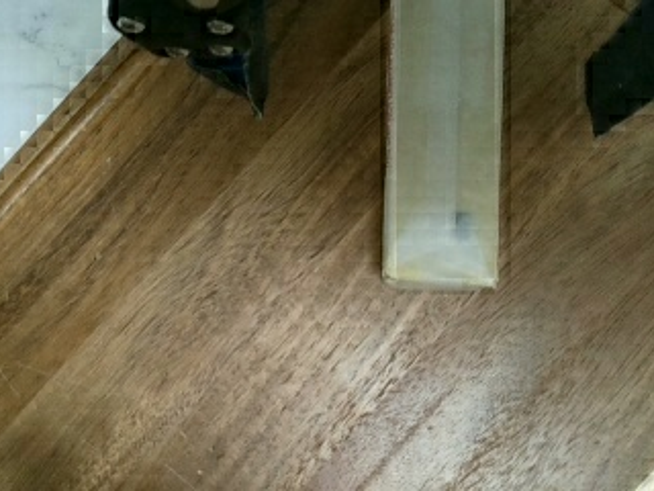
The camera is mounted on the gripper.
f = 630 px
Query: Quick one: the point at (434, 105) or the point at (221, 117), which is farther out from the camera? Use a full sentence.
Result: Out of the point at (221, 117) and the point at (434, 105), the one further from the camera is the point at (221, 117).
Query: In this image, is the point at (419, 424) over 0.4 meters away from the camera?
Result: No.
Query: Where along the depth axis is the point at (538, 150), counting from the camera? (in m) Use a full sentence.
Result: Seen from the camera, the point at (538, 150) lies at a depth of 0.211 meters.
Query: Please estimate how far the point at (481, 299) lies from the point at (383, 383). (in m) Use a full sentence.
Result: From the point at (481, 299) to the point at (383, 383) it is 0.042 meters.
